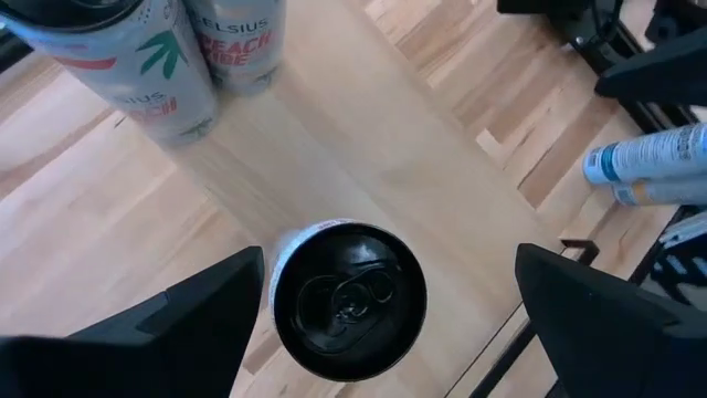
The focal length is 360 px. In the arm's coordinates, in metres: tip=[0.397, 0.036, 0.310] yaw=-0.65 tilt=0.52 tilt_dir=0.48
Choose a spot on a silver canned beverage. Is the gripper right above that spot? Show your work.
Silver canned beverage: pixel (348, 301)
Where the gripper would land: (372, 261)
Error right in the picture ≈ -0.008 m
Error up in the picture ≈ -0.014 m
Picture right, in the arm's axes = (cos(yaw), sin(yaw)) = (cos(-0.65), sin(-0.65)) = (0.796, -0.605)
Picture up, in the arm's axes = (-sin(yaw), cos(yaw)) = (0.605, 0.796)
Move = error right × picture right + error up × picture up = -0.008 × (0.796, -0.605) + (-0.014) × (0.605, 0.796) = (-0.015, -0.006) m
Goal = tip + move = (0.397, 0.036) + (-0.015, -0.006) = (0.382, 0.030) m
Length of the move = √((-0.015)² + (-0.006)²) = 0.016 m
Lined up (within 0.02 m)? 0.016 < 0.02, so yes
